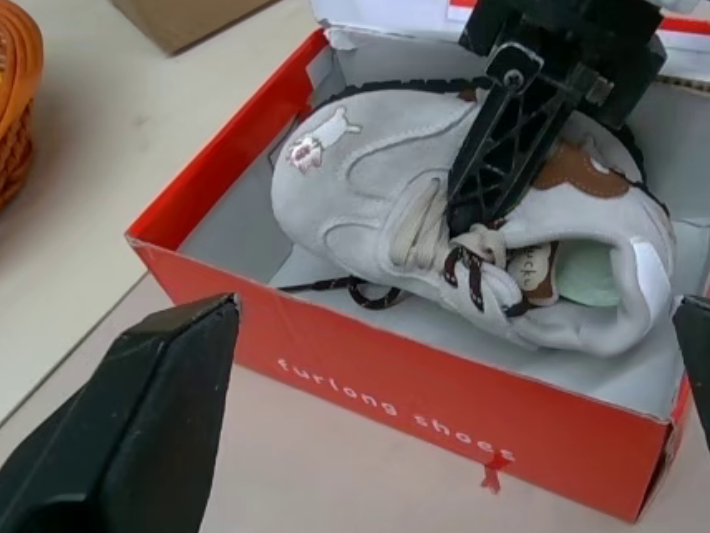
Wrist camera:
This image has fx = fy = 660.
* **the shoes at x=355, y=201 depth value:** 249 millimeters
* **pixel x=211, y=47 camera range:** 487 millimeters
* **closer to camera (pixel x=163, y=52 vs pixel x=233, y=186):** pixel x=233, y=186
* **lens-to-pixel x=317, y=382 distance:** 265 millimeters
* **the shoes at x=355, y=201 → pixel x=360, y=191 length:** 4 millimeters
